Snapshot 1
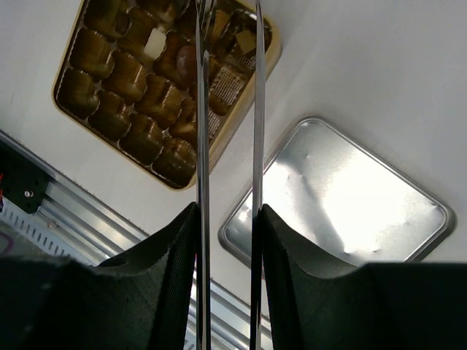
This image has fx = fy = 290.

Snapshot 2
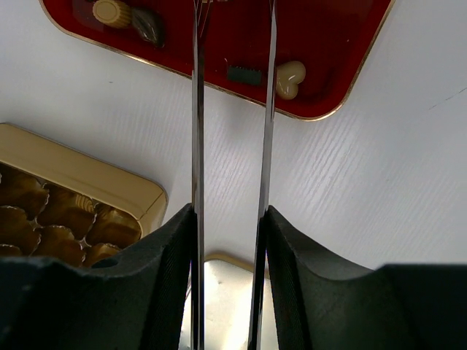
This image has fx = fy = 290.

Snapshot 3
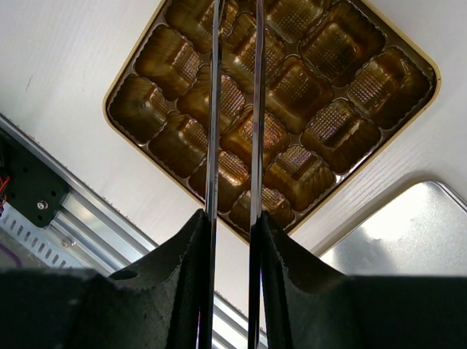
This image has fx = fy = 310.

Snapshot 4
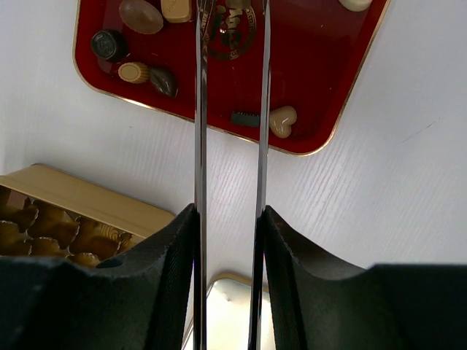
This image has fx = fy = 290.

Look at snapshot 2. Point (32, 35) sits 9 inches from the camera.
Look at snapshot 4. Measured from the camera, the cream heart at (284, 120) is 10 inches away.
